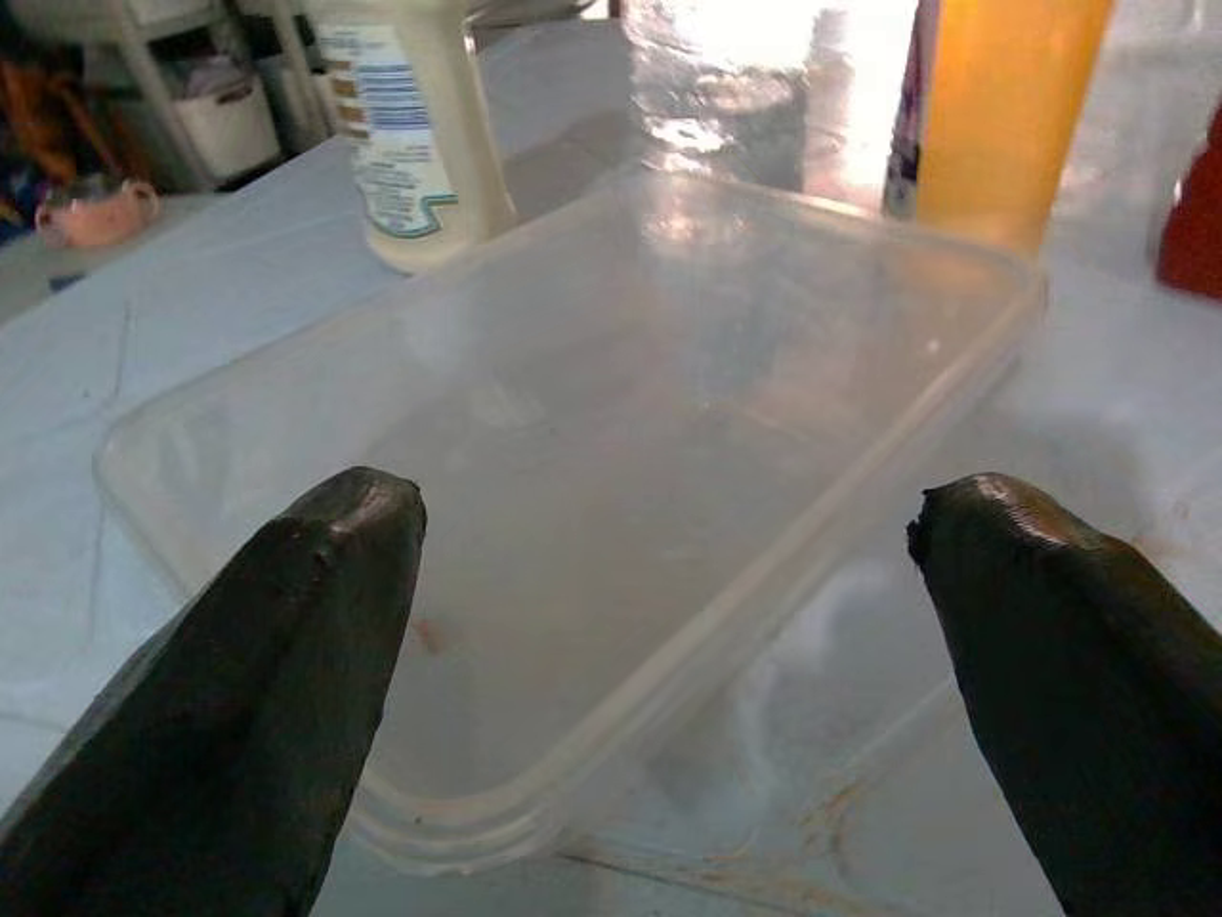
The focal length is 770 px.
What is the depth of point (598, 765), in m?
0.13
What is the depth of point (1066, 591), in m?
0.07
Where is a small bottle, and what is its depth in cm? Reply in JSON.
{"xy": [401, 67], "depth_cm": 23.8}
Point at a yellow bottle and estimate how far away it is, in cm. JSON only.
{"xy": [999, 81], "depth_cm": 21.6}
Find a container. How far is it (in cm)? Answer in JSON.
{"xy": [659, 400], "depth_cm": 20.9}
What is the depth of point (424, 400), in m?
0.21
